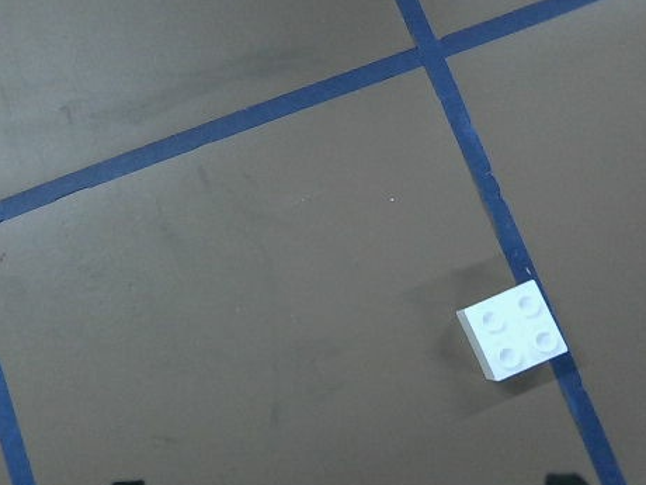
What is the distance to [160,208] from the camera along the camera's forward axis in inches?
11.72

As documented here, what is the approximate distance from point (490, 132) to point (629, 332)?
10.6 cm

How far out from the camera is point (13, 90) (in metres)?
0.308

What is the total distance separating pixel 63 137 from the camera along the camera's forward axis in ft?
0.996

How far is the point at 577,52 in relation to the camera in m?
0.309

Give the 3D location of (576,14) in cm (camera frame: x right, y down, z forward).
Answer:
(11.8, -10.6, 31.2)

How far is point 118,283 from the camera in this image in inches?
11.50

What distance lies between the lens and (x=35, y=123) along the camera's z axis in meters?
0.305

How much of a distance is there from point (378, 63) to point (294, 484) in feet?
0.634

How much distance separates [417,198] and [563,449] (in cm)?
12.4

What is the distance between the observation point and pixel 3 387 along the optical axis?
285 millimetres

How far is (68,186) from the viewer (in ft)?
0.982

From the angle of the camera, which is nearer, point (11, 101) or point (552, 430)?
point (552, 430)

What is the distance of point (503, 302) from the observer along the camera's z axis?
0.887 ft

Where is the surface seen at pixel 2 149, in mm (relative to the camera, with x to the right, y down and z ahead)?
(-151, -44, 303)

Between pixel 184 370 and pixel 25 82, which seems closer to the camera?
pixel 184 370

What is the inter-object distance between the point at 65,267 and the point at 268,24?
14.8 cm

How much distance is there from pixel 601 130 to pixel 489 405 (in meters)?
0.134

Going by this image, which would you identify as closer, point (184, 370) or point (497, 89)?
point (184, 370)

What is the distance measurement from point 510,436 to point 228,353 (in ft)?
0.416

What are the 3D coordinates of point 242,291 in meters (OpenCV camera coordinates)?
(-0.036, 0.022, 0.292)
